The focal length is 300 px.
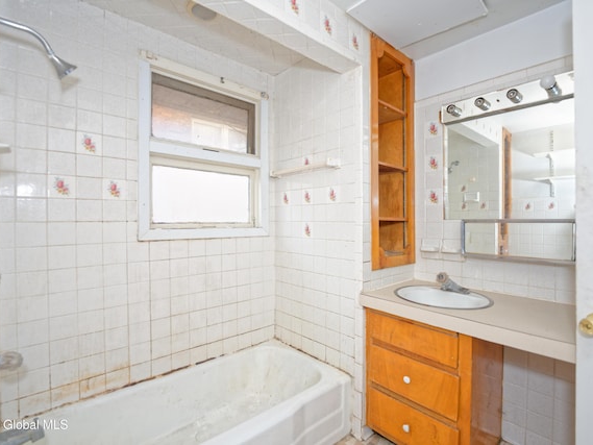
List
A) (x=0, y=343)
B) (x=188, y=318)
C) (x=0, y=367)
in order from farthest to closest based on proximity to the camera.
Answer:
(x=188, y=318) > (x=0, y=343) > (x=0, y=367)

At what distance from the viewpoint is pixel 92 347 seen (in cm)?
149

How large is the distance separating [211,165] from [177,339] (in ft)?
3.61

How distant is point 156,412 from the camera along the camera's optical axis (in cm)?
160

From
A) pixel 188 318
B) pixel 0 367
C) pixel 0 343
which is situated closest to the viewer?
pixel 0 367

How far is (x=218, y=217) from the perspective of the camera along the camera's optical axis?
2003mm

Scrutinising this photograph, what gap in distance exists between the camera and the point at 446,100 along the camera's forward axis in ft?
6.03

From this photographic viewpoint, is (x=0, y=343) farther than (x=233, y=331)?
No

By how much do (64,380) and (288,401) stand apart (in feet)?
3.55

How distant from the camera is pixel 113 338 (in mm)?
1548

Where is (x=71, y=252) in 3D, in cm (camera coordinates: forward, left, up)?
(143, 109, -15)

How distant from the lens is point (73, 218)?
1426mm

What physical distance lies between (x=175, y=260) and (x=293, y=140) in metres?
1.09

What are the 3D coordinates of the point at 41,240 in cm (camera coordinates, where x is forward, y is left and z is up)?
(135, 117, -8)

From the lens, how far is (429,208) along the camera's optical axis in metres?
1.93

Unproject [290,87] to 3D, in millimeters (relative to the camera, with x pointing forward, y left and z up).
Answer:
(2096, 45, 956)

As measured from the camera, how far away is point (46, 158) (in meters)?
1.36

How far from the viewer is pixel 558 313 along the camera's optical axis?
1341 millimetres

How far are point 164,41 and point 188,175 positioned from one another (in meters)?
0.77

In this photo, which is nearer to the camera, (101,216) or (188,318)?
(101,216)

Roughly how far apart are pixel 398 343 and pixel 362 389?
0.38 meters

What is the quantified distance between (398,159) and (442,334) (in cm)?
114

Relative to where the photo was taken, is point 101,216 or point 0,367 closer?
point 0,367
